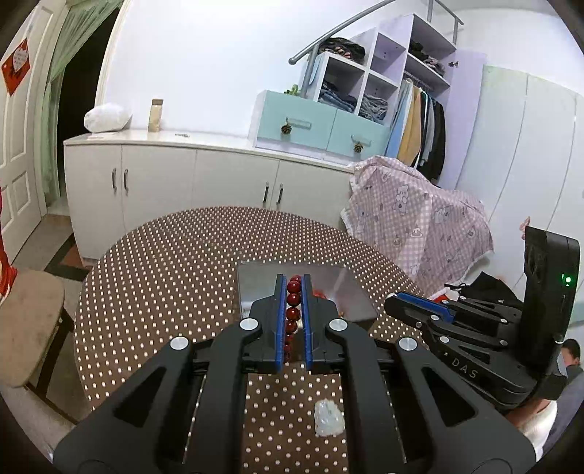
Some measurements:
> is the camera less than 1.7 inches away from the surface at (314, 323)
No.
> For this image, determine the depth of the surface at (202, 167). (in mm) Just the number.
905
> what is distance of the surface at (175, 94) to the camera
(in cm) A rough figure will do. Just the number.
105
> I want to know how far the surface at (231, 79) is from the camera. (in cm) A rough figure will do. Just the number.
110
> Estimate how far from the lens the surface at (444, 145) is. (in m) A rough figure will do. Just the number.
1.18
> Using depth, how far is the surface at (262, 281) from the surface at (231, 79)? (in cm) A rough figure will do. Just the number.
132
